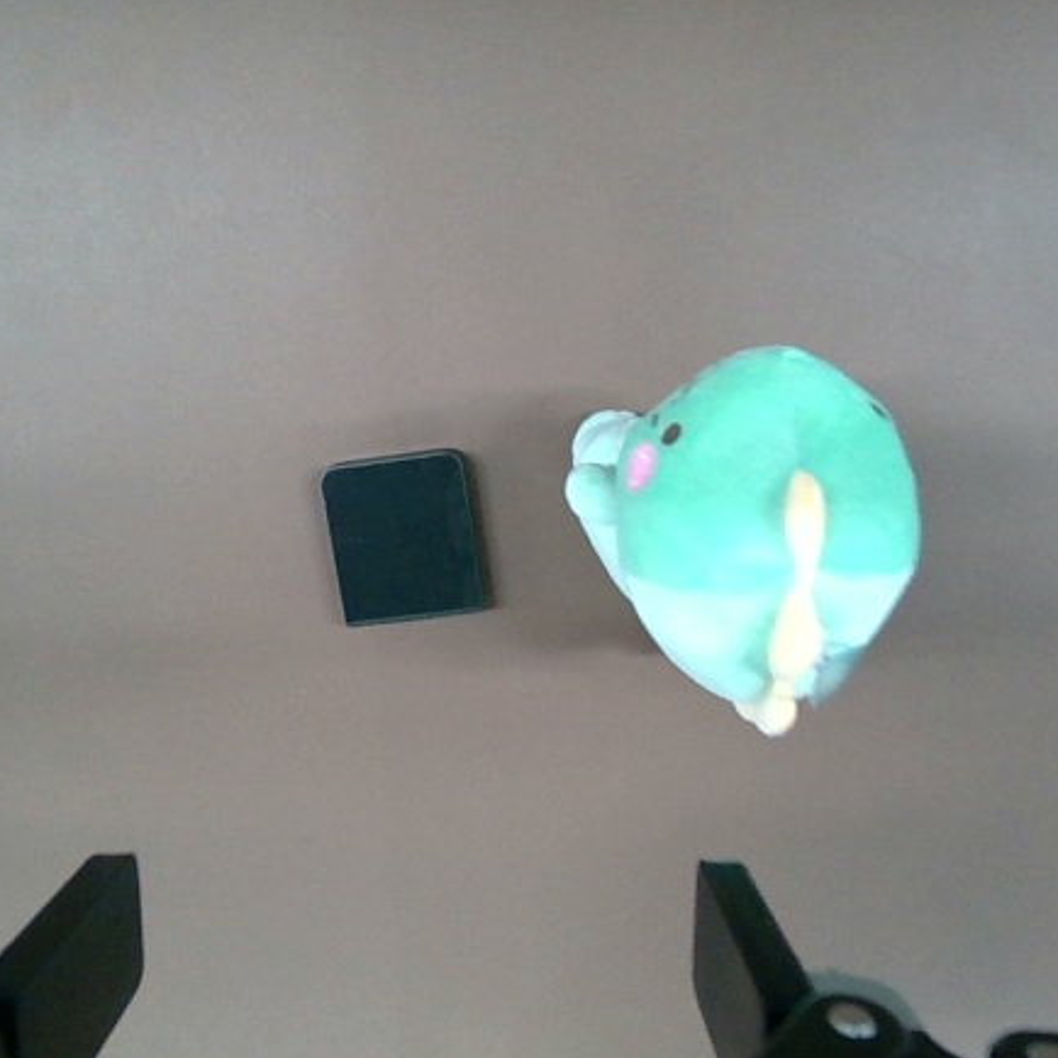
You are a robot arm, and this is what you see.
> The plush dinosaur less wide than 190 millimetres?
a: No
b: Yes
b
